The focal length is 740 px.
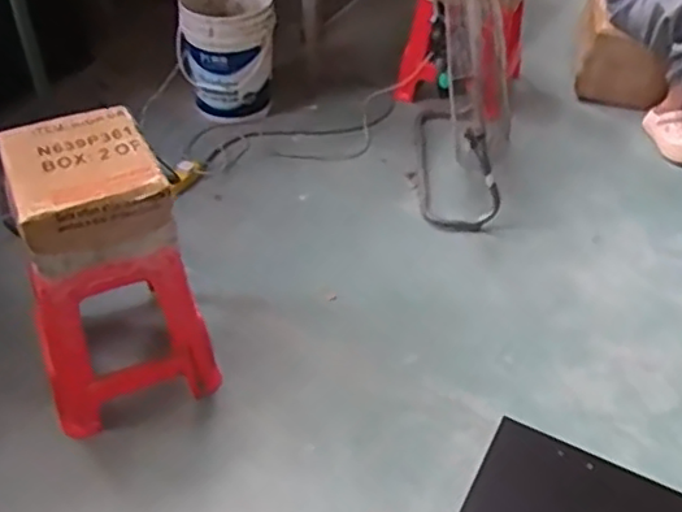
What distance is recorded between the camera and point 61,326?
143.4 centimetres

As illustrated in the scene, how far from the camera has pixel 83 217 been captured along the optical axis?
4.156 ft

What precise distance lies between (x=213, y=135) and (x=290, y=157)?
360mm

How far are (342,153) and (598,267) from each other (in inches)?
32.64

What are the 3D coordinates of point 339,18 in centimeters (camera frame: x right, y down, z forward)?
(-0.8, -78.1, 251.7)

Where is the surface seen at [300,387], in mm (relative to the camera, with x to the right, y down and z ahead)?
(-94, 307, 1715)

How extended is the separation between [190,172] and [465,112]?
2.765ft

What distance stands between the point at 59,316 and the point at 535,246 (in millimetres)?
1370

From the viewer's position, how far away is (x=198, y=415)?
1.680 metres

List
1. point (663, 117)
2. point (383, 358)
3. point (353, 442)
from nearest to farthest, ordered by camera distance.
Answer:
1. point (353, 442)
2. point (383, 358)
3. point (663, 117)

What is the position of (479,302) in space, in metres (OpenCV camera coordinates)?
(0.346, 0.117, 1.896)

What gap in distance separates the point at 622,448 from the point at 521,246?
68.7 centimetres

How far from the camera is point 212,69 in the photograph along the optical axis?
238.2 centimetres

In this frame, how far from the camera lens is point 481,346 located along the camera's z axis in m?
1.786

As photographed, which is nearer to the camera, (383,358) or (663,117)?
(383,358)

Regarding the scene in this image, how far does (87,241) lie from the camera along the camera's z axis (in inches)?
51.13

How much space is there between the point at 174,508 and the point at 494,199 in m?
1.225

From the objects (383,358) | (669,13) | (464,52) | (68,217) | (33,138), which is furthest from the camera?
(669,13)

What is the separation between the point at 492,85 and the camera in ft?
7.604

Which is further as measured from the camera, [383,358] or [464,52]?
[464,52]

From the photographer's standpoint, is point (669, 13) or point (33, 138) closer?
point (33, 138)

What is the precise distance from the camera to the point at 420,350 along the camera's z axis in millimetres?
1791

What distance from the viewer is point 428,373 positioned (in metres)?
1.732
